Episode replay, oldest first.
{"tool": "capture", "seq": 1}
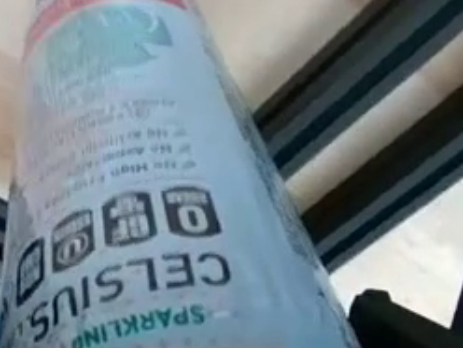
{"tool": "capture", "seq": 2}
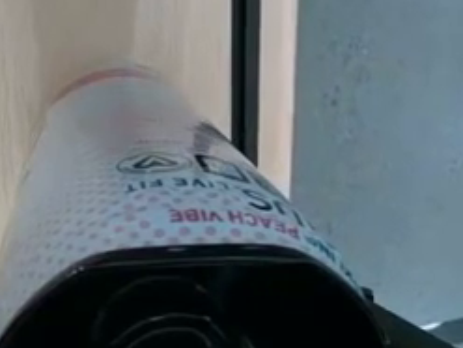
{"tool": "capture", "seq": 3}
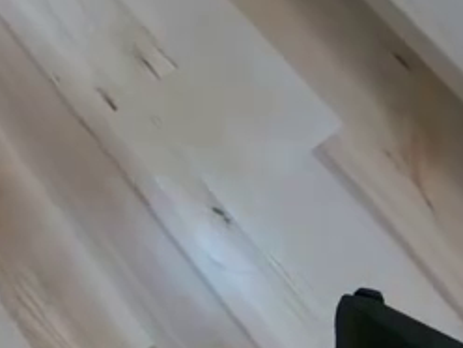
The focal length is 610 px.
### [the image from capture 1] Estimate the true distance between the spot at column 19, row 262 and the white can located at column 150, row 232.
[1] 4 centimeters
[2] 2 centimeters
[2]

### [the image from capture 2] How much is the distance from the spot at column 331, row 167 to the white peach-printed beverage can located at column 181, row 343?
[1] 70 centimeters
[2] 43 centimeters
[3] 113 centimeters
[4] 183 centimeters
[3]

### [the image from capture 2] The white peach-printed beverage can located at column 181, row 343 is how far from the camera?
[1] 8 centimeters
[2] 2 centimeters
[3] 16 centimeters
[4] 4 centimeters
[1]

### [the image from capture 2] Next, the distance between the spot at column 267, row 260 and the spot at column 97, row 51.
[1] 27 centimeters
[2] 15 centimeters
[2]

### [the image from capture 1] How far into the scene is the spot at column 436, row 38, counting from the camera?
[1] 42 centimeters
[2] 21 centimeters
[2]

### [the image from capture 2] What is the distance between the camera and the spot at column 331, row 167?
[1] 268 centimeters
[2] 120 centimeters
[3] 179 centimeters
[2]

